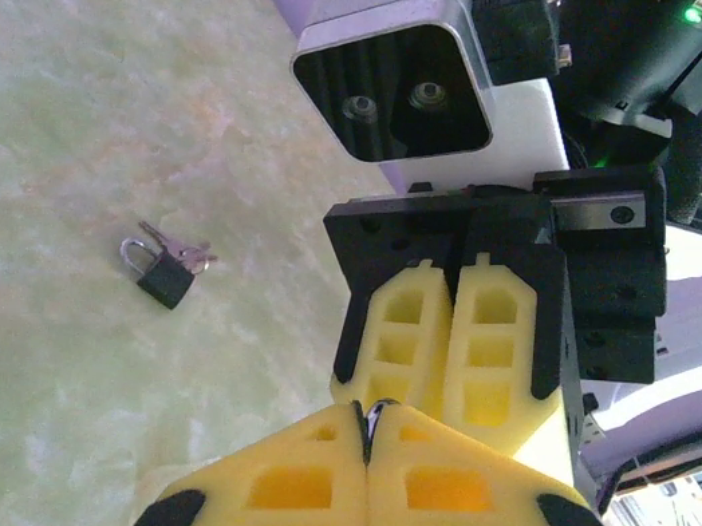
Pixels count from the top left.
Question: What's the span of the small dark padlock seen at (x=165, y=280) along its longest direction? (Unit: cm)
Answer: about 5.1 centimeters

